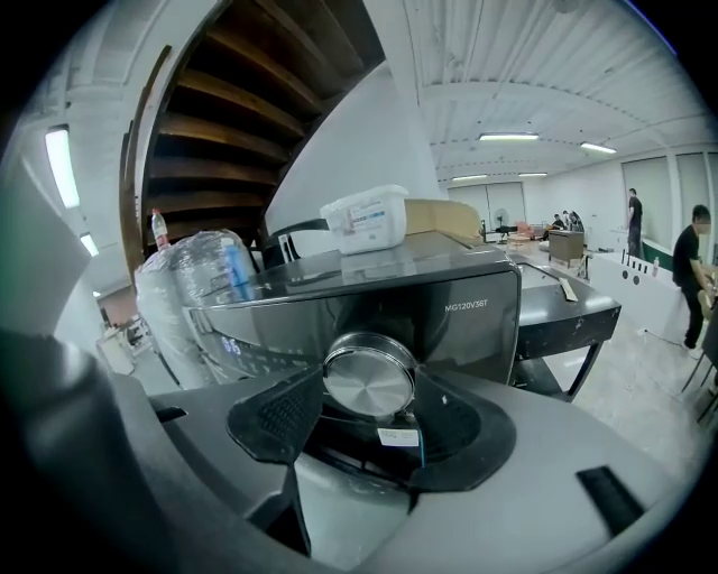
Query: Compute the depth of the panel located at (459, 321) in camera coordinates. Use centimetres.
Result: around 8.9 centimetres
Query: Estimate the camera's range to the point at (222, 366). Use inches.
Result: around 6.3 inches
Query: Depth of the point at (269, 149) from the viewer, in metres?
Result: around 1.088 metres
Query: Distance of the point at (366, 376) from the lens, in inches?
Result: around 3.6 inches
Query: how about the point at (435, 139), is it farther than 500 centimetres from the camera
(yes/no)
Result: no
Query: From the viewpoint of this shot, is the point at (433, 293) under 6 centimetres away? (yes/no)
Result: no
